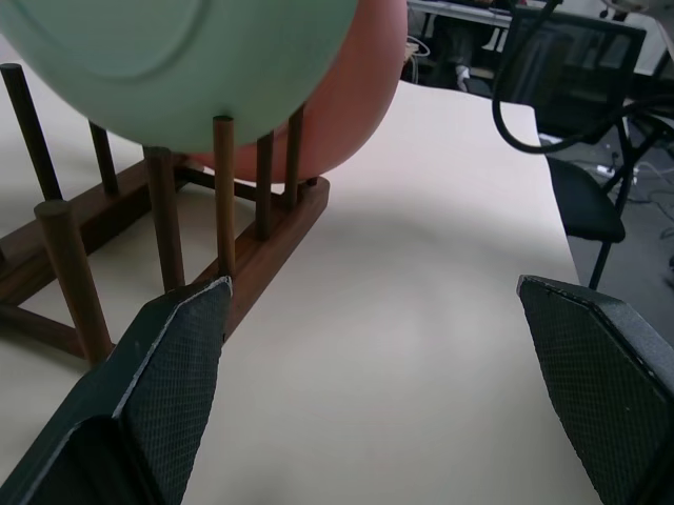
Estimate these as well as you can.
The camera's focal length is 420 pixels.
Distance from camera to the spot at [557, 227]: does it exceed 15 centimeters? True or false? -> True.
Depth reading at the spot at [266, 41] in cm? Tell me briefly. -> 14.3 centimeters or so.
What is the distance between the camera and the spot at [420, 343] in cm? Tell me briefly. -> I'd say 20.9 centimeters.
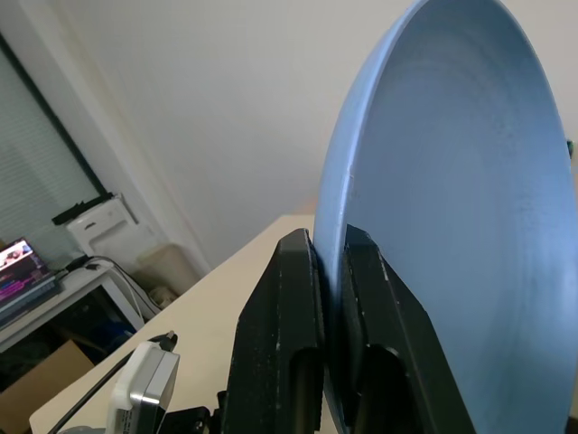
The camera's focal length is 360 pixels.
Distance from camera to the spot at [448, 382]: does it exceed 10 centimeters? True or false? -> False.
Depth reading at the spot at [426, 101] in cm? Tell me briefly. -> 13.8 centimeters or so.
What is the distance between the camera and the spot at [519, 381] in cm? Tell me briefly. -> I'd say 17.0 centimeters.
